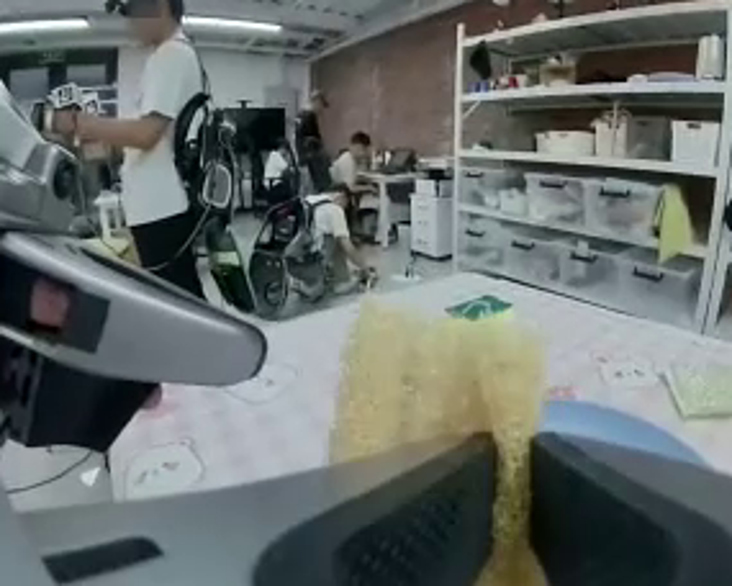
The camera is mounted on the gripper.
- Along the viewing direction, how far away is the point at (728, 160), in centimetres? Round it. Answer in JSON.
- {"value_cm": 114}
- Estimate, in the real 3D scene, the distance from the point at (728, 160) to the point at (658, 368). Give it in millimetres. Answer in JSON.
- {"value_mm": 1622}
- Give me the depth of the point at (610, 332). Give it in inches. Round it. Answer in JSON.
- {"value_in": 18}
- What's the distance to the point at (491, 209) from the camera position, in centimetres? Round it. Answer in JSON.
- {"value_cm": 253}
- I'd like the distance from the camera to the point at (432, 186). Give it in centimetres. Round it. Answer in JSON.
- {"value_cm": 319}
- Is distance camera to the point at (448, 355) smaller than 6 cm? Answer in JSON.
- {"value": false}
